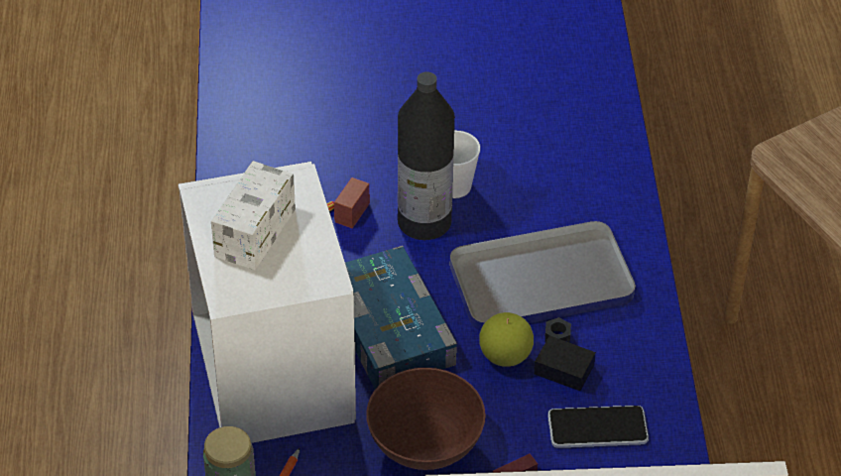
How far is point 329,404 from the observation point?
2.917 m

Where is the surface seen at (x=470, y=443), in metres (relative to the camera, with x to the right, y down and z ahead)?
(0.073, 0.298, 2.903)

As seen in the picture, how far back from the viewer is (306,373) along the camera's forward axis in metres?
2.853

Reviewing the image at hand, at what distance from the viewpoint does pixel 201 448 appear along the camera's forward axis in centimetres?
292.9

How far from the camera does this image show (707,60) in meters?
4.531

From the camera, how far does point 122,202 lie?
165.69 inches

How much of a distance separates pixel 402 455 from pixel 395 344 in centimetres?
17.9

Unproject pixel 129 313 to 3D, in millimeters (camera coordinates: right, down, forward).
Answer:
(-581, 151, 3999)

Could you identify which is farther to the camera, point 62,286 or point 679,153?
point 679,153

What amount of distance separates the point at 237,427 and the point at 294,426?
138mm

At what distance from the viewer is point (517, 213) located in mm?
3260

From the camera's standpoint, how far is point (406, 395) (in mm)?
2964

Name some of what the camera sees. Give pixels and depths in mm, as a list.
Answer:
- nut (558, 326): 3083 mm
- phone (597, 426): 2954 mm

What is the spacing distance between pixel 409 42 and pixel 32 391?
3.354 ft

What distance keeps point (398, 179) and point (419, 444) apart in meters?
0.459

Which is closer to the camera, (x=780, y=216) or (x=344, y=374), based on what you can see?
(x=344, y=374)

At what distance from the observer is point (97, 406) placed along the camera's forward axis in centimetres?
384.0
